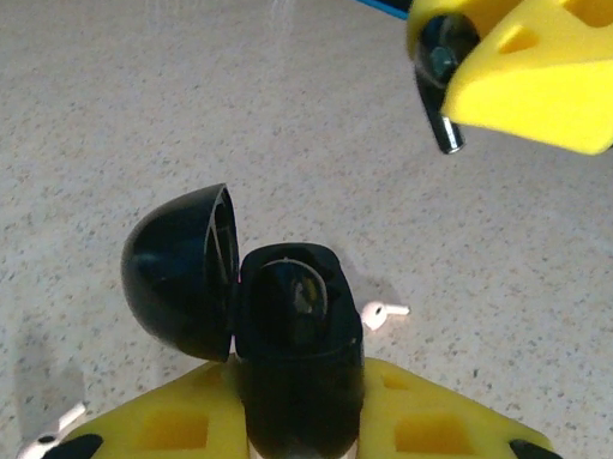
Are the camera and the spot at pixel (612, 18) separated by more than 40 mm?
Yep

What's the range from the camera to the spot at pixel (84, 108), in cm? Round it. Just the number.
37

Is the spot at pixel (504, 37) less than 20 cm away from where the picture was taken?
Yep

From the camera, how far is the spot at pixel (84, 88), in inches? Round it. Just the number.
15

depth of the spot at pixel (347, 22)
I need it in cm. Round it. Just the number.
63

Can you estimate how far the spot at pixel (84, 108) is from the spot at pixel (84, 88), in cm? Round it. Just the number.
3

